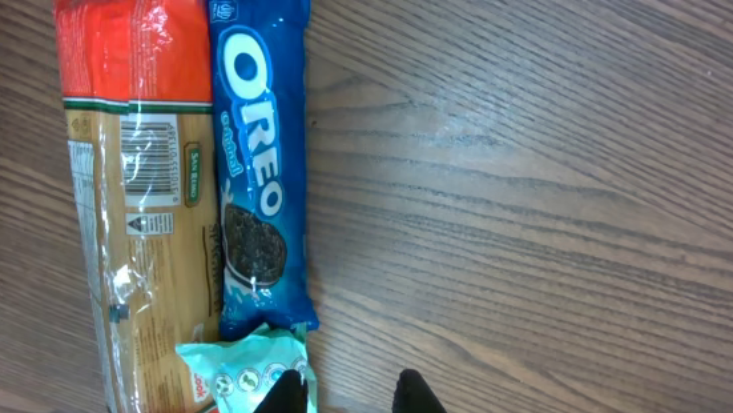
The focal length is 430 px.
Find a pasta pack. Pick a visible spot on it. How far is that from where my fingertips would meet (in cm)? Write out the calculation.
Where the fingertips would meet: at (341, 394), depth ≈ 9.5 cm
Pasta pack: at (131, 240), depth ≈ 21.2 cm
Forward = object depth − fingertip depth = 21.2 − 9.5 = 11.7 cm
Right of the fingertips ≈ -10.5 cm
Down from the fingertips ≈ -3.4 cm
Total distance = √(forward² + right² + down²) = √(11.7² + (-10.5)² + (-3.4)²) = 16.1 cm
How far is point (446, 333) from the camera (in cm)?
28.1
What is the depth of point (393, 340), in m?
0.28
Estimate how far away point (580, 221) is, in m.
0.26
